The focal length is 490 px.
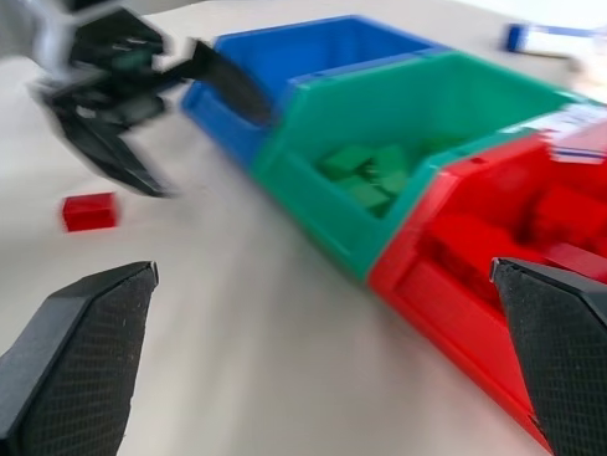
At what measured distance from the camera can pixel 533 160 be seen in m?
0.244

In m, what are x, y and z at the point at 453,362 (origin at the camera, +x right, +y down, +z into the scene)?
(0.066, 0.059, 0.215)

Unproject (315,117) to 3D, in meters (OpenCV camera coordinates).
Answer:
(0.007, -0.069, 0.307)

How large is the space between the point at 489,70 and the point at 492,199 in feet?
0.464

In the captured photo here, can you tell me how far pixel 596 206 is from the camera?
0.243 metres

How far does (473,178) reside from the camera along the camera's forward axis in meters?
0.222

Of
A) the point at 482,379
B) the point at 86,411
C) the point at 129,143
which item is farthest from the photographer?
the point at 129,143

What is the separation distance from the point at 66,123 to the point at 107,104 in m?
0.030

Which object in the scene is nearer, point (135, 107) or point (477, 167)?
point (477, 167)

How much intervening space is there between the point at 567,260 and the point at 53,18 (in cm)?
28.0

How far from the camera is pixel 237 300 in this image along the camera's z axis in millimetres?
275

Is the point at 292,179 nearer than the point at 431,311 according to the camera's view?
No

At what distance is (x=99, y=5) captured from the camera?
0.833 feet

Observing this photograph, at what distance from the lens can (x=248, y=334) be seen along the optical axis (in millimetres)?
254

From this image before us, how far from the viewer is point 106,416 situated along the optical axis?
75 mm

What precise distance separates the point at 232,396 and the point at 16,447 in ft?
0.584

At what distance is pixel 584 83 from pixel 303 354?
1.309 ft

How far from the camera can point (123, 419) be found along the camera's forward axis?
0.268 ft

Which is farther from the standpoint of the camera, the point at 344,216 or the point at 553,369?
the point at 344,216

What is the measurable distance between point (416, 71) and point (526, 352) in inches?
11.14

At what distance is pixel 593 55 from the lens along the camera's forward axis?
459 millimetres

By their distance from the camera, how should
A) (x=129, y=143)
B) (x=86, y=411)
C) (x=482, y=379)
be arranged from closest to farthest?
(x=86, y=411), (x=482, y=379), (x=129, y=143)

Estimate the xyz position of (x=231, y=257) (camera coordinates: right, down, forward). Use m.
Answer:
(-0.045, 0.018, 0.304)
